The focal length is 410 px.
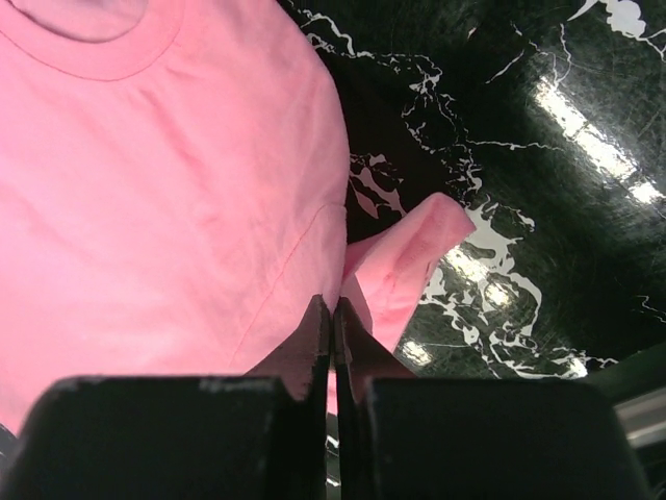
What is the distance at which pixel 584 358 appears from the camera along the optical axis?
0.199m

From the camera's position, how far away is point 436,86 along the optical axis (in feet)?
0.527

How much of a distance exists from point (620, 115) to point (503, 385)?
154mm

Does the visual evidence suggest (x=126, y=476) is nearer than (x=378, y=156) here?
Yes

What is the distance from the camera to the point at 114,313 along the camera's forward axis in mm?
311

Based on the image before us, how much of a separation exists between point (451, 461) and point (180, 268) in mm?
256

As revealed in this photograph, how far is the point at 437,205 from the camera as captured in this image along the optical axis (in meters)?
0.174

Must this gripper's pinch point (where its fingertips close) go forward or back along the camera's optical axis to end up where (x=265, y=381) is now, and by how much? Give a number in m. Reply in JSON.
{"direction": "back", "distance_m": 0.115}

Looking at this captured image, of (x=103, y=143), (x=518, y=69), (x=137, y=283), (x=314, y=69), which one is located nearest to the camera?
(x=518, y=69)

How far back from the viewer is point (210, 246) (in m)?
0.243

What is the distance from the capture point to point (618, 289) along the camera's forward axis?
17.6 centimetres

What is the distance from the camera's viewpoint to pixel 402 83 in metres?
0.165

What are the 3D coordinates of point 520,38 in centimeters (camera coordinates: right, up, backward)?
(6.5, 7.7, -14.4)

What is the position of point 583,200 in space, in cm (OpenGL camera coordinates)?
(10.0, 2.2, -16.3)

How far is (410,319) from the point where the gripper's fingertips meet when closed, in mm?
86

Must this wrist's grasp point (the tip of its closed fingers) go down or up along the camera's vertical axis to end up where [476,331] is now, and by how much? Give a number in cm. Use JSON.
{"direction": "down", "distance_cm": 2.1}

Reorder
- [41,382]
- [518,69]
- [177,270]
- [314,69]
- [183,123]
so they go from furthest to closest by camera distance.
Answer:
[41,382] → [177,270] → [183,123] → [314,69] → [518,69]

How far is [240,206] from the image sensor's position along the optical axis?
22.1 cm

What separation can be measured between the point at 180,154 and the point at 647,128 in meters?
0.207

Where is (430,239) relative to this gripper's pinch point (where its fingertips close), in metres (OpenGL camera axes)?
(0.042, 0.026, -0.029)

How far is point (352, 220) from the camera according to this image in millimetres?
204

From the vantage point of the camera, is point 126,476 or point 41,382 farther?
point 41,382

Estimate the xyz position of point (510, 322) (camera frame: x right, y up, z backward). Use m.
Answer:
(0.087, -0.034, -0.203)

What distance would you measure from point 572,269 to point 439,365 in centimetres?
9.0

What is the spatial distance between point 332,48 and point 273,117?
4.1cm

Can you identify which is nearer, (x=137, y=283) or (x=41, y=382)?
(x=137, y=283)

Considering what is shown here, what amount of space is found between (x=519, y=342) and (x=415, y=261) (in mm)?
76
